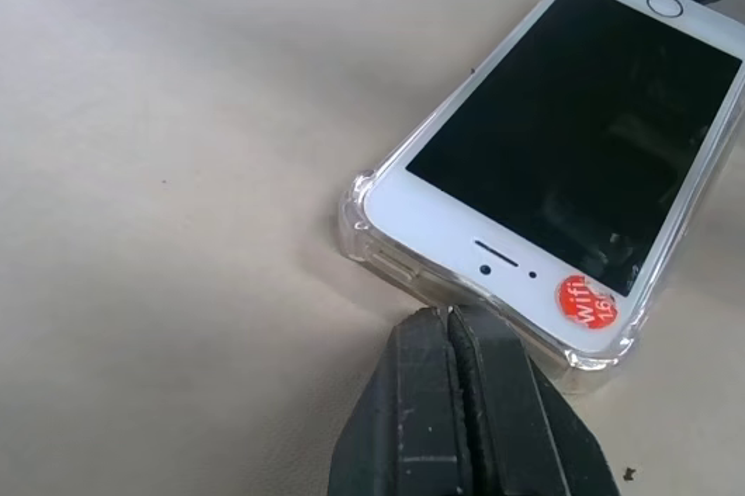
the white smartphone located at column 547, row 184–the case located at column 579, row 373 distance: 41 mm
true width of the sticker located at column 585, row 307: 12 mm
